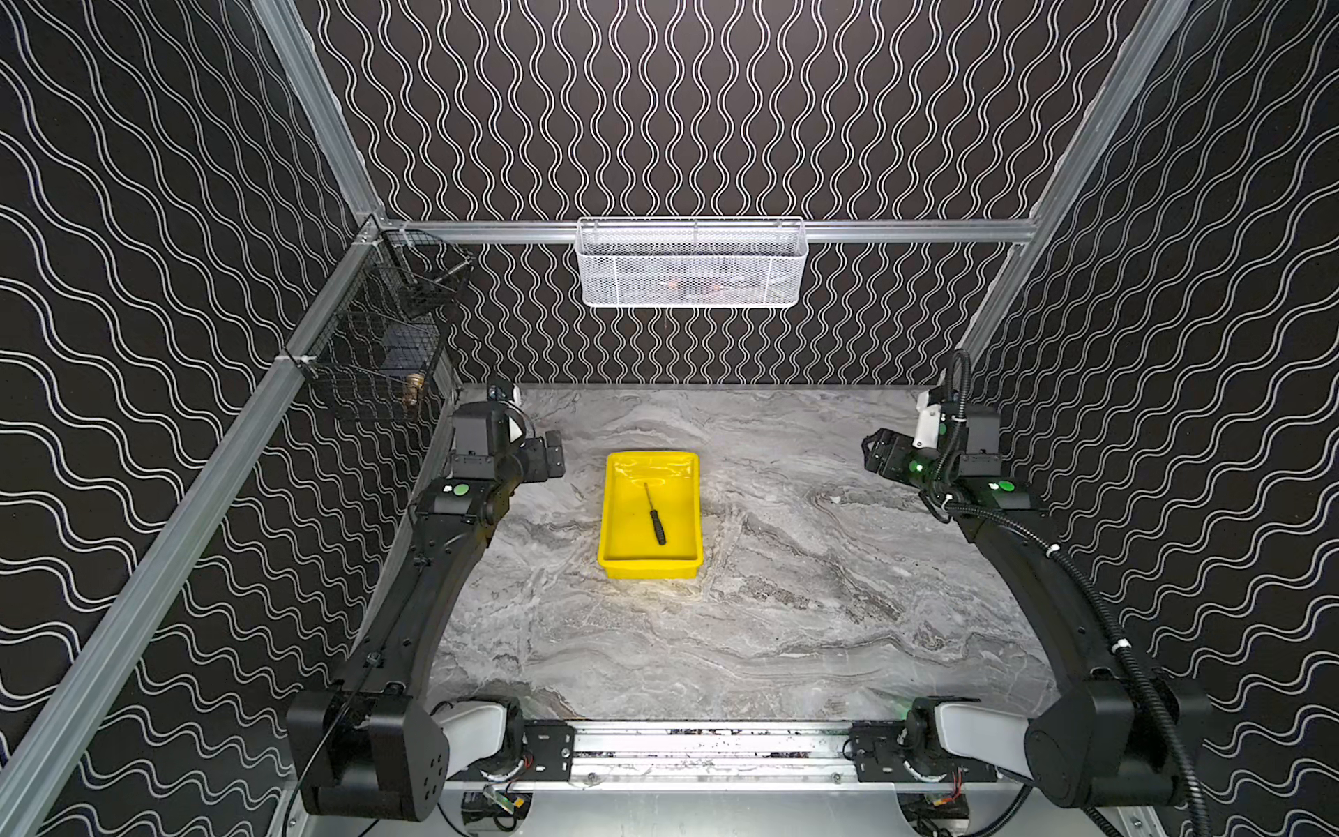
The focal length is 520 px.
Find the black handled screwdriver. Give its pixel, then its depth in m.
(660, 538), 0.965 m
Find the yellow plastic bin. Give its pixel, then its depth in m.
(629, 547), 0.959 m
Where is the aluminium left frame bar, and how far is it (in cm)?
(153, 553), 53.3 cm
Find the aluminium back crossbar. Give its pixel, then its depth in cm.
(433, 231), 93.8 cm
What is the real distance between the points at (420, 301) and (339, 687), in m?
0.716
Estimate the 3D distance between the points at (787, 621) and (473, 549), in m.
0.568
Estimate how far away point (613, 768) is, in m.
0.750
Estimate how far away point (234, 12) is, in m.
0.656
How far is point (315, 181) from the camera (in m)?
0.806
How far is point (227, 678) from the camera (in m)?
0.651
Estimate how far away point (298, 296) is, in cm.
76.5
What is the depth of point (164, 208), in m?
0.550
